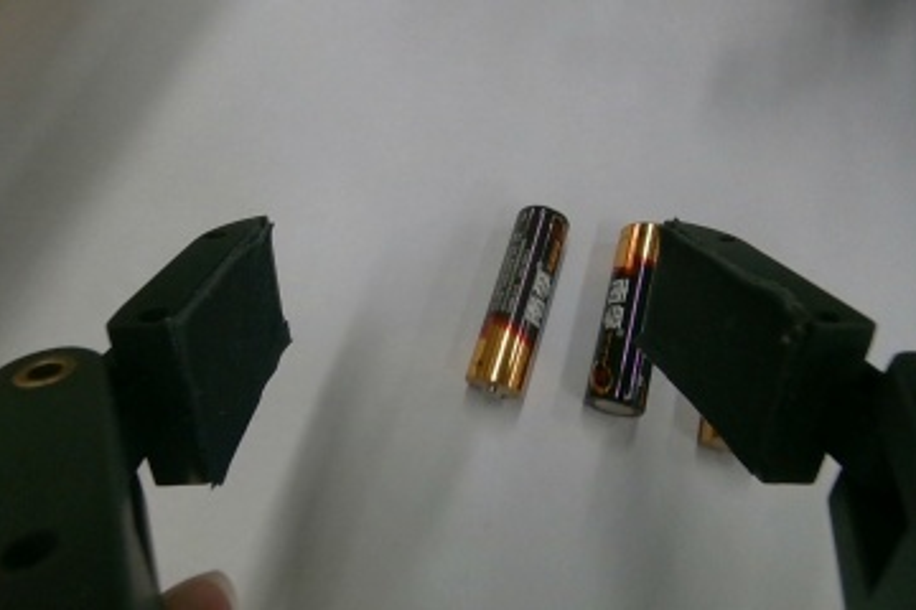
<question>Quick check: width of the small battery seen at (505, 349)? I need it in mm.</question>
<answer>14 mm</answer>
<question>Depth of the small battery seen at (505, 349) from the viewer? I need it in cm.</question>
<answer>13.2 cm</answer>
